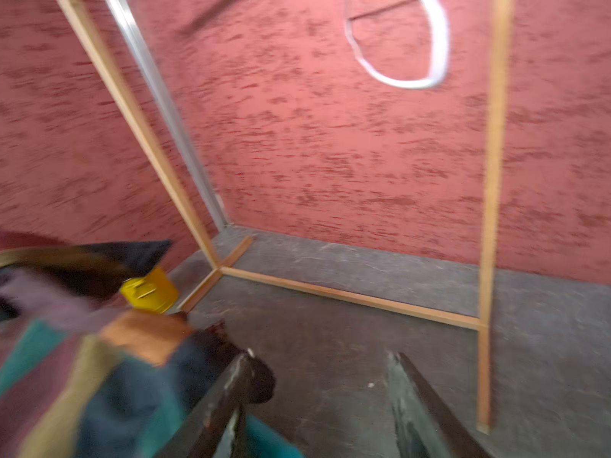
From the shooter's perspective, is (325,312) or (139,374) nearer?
(139,374)

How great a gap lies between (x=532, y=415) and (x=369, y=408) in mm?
191

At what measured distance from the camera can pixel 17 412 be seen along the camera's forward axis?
147 millimetres

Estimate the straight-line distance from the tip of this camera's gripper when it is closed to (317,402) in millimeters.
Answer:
339

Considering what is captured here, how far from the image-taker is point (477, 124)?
369 millimetres

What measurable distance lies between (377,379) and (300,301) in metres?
0.215

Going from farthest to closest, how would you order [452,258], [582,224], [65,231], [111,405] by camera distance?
1. [65,231]
2. [452,258]
3. [582,224]
4. [111,405]

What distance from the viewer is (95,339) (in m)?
0.141

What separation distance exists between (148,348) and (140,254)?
0.374 feet

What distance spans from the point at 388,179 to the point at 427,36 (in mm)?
221

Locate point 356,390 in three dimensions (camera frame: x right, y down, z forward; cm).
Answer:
(7.5, 21.9, 37.6)

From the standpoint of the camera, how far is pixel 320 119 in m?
0.520

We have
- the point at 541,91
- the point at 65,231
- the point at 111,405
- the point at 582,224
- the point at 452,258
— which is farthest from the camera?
the point at 65,231

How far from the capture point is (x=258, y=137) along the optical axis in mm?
654

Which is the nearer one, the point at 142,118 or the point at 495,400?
the point at 495,400

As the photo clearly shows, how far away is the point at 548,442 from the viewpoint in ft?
0.900

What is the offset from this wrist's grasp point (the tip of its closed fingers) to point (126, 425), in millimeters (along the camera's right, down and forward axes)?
(-90, 39, 32)

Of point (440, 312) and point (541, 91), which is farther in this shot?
point (440, 312)

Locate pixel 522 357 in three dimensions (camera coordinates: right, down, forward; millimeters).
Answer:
(301, 166, 346)

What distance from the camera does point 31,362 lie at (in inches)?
6.34

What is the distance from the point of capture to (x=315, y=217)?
0.689 m

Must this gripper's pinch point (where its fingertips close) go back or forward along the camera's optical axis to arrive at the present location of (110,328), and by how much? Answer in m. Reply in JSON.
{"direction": "forward", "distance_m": 0.043}

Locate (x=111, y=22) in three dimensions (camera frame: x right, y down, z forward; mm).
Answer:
(-501, -499, 676)

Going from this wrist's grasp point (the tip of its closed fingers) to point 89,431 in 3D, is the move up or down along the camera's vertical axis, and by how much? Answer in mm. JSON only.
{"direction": "down", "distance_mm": 42}

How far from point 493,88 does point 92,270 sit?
0.353m

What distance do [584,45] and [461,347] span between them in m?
0.383

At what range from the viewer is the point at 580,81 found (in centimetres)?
28.8
